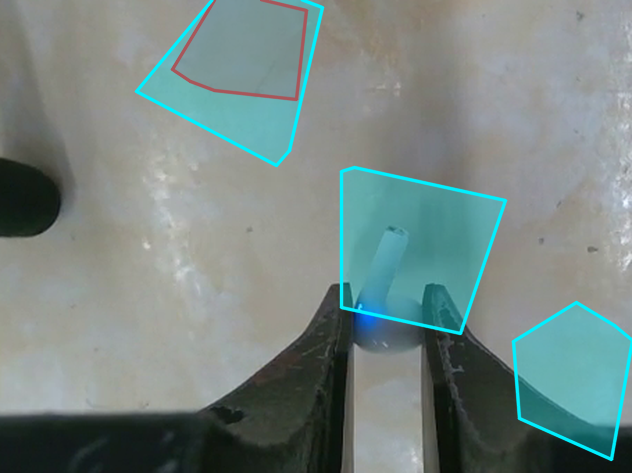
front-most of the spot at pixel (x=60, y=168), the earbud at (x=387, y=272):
The earbud at (x=387, y=272).
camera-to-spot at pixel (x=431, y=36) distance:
137mm.
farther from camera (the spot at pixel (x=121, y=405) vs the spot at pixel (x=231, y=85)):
The spot at pixel (x=121, y=405).
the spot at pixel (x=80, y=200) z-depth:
177mm.
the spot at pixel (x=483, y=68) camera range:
136mm.
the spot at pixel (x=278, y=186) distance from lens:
160mm.
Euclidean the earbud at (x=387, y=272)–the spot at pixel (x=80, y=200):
90mm.
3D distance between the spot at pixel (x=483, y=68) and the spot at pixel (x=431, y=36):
14mm.
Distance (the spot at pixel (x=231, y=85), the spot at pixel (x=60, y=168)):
56mm.
